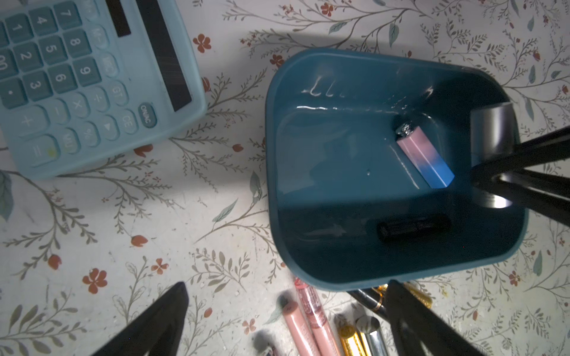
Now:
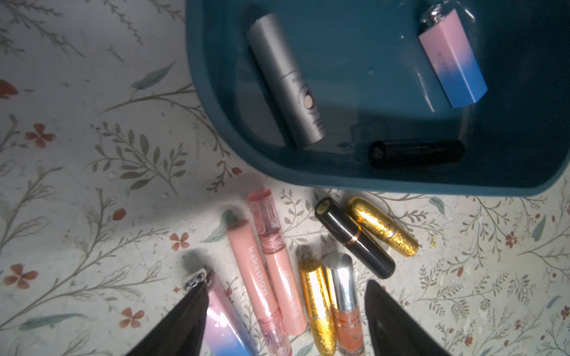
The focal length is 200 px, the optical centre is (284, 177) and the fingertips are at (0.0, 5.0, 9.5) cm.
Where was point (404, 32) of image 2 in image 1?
[386, 136]
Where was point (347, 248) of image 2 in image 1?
[374, 312]
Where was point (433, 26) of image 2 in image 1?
[406, 137]
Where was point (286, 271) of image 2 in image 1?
[330, 340]
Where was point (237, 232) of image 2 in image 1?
[290, 314]
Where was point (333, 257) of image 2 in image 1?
[363, 320]
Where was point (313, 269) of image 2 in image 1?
[351, 335]
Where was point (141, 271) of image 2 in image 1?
[224, 354]
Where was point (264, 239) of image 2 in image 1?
[310, 317]
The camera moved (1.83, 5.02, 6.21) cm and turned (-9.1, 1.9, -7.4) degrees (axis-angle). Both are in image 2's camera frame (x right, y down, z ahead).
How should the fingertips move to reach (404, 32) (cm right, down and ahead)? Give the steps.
Match in image 1: (386, 136)
Lens distortion: small
Without the rotation = (386, 136) rotated by (9.1, -1.9, 7.4) degrees = (388, 116)
Disparity in y = 116 − 32 = 84 px
Pixels from centre = 116 − 177 = -61 px
Depth = (focal length × move down − pixels from centre × move ahead) ÷ disparity = (200 × 5.02 − (-61) × 6.21) ÷ 84 = (1004 − (-378.81)) ÷ 84 = 1382.81 ÷ 84 = 16.5 cm
Right of the camera ≈ 10.0 cm
Down from the camera ≈ -11.3 cm
From the fingertips = (right, down, depth) − fingertips = (10.0, -11.3, 16.5) − (0.0, 5.0, 9.5) = (10.0, -16.3, 7.0) cm
Between the fingers? no
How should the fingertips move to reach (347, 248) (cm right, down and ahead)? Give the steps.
Match in image 1: (374, 312)
Lens distortion: small, but non-square pixels can throw off triangulation
Estimated depth ≈ 15.5 cm
Right of the camera ≈ 4.9 cm
Down from the camera ≈ 5.1 cm
From the fingertips = (right, down, depth) − fingertips = (4.9, 5.1, 15.5) − (0.0, 5.0, 9.5) = (4.9, 0.1, 6.0) cm
Between the fingers? no
